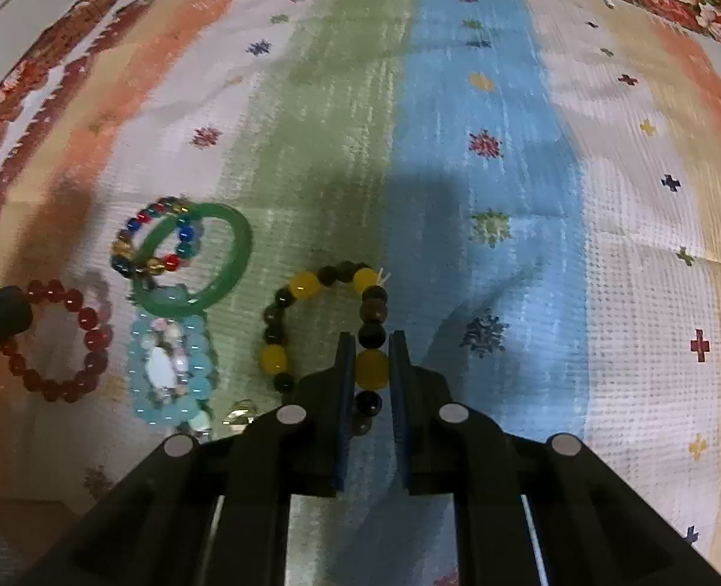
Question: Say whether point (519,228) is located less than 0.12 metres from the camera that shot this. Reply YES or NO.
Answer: NO.

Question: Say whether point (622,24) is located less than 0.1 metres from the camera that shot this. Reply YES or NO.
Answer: NO.

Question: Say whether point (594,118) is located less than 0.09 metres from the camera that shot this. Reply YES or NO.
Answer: NO.

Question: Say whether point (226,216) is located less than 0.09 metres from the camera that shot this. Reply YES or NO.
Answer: NO.

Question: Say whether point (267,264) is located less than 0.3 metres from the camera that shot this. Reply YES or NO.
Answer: YES.

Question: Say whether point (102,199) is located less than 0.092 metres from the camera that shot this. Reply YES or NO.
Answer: NO.

